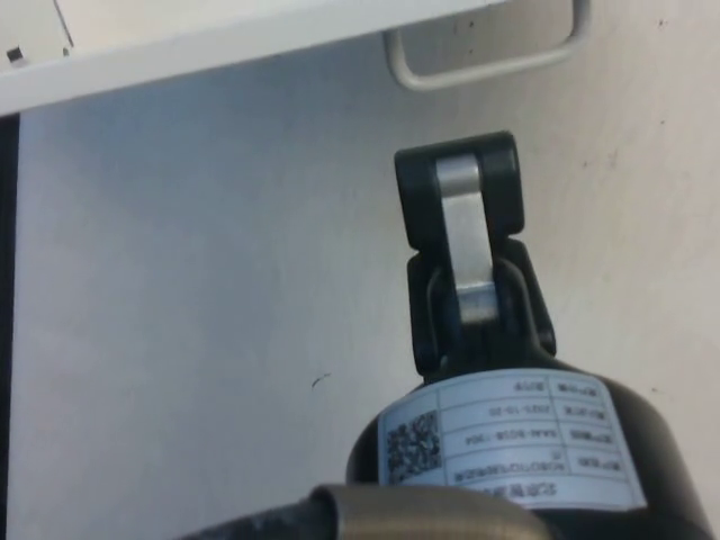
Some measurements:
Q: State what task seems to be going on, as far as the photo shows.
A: Possibly reaching toward a white handle
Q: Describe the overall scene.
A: A black robotic gripper with a metal strip along its finger points across a pale, lightly marked surface. A white label with printed text and a square code is stuck on the gripper's body. At the top is the edge of a white object with a pale loop-shaped handle.
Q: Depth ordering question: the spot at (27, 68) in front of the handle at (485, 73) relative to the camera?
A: Yep.
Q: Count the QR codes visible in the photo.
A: There is one QR code.
